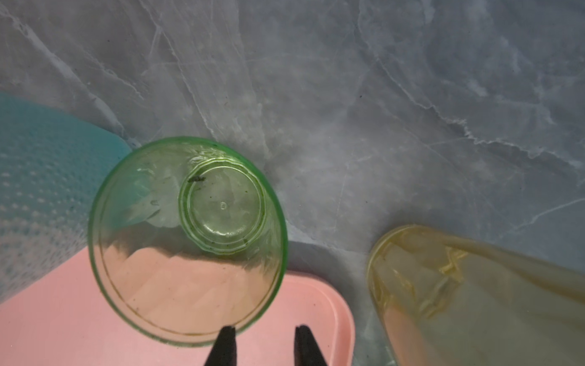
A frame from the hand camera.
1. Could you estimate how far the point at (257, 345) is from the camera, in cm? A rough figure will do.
~18 cm.
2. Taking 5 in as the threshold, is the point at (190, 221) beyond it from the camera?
Yes.
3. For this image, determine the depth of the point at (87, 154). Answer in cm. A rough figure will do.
~12 cm.
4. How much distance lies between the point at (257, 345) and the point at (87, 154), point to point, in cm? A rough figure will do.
~15 cm.
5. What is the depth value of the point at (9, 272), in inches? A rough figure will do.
~3 in.
